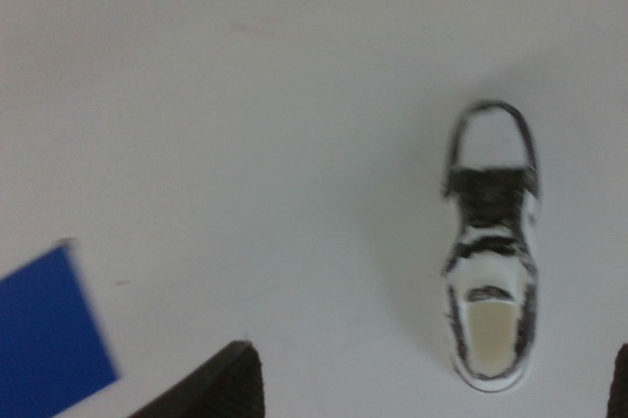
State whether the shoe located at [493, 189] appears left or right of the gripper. right
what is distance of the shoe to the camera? 296 mm
